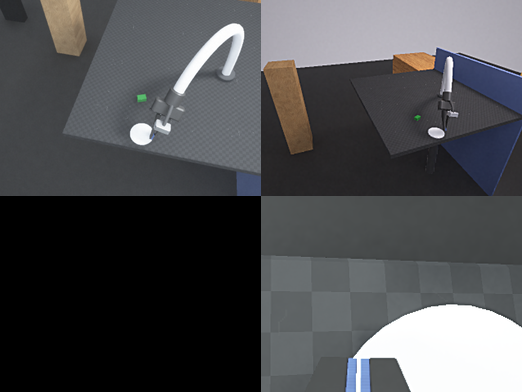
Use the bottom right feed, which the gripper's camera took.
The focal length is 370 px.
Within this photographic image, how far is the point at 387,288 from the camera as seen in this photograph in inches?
5.19

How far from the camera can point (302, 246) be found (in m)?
1.06

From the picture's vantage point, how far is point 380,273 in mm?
132

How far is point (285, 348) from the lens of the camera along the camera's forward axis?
11.5 centimetres

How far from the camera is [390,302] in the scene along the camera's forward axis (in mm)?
131

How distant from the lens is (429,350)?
0.13 meters

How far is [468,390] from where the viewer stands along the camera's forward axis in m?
0.13
